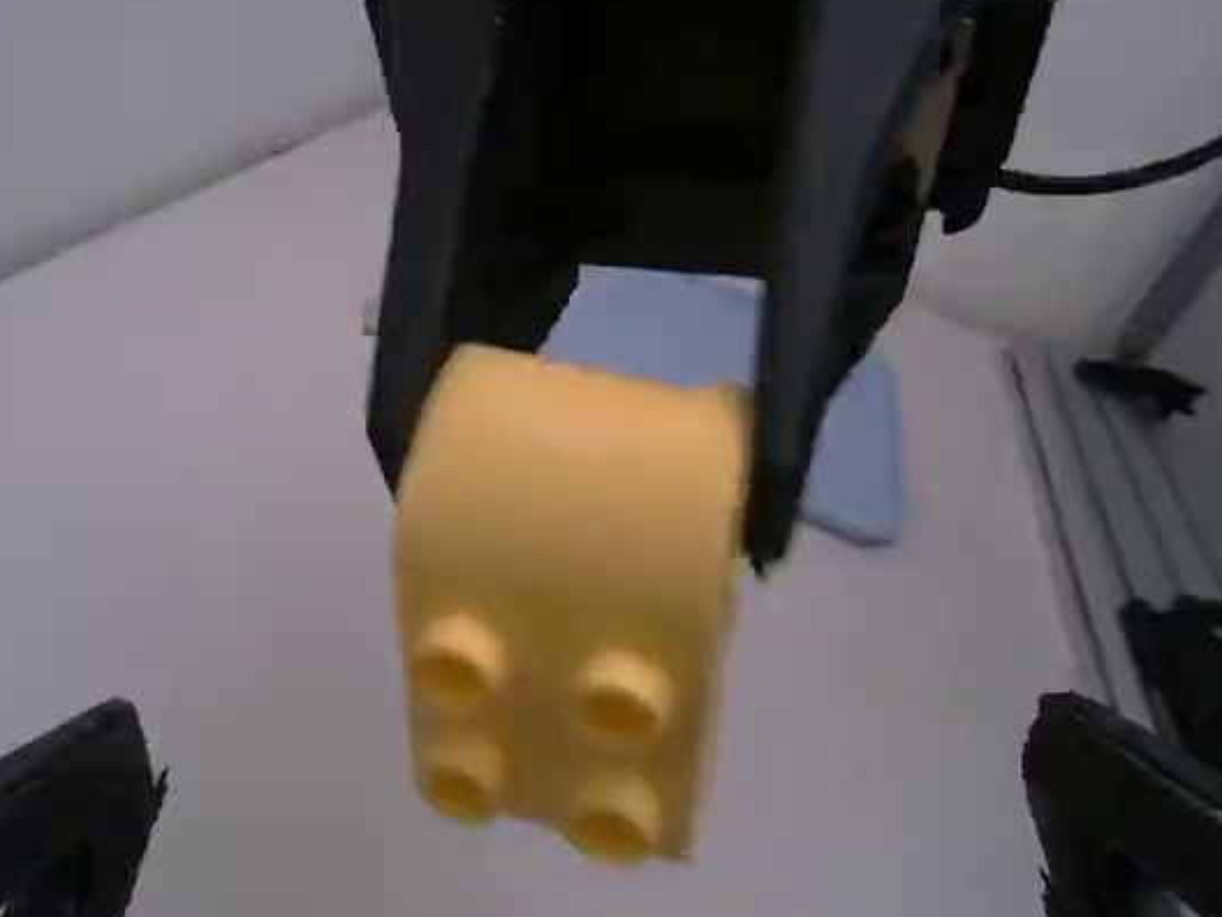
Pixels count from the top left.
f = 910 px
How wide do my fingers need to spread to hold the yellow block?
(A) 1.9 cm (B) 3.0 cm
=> (B) 3.0 cm
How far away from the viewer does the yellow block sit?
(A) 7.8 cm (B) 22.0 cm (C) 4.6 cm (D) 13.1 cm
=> (A) 7.8 cm
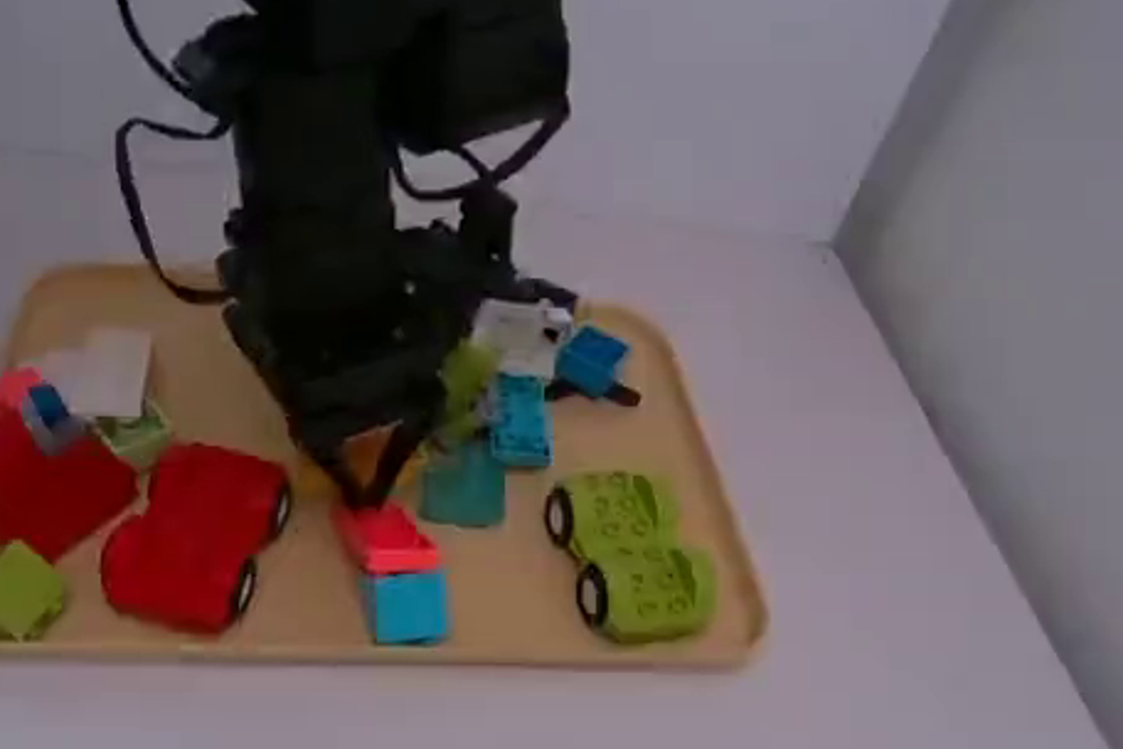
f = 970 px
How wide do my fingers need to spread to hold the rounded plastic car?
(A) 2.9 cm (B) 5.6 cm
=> (B) 5.6 cm
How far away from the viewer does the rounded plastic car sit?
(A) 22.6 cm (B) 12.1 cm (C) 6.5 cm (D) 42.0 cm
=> (D) 42.0 cm
